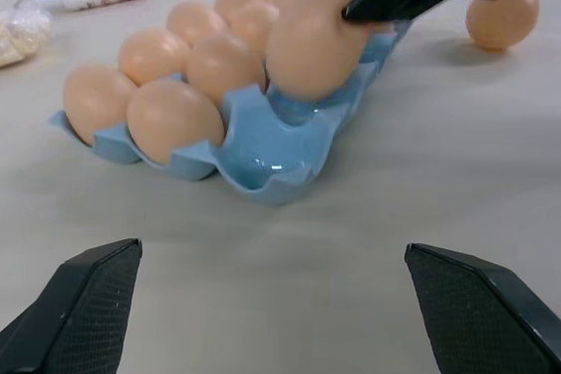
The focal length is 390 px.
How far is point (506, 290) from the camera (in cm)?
6.7
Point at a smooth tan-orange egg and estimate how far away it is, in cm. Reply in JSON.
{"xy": [98, 93], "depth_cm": 17.9}
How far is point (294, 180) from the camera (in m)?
0.134
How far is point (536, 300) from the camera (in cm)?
6.5
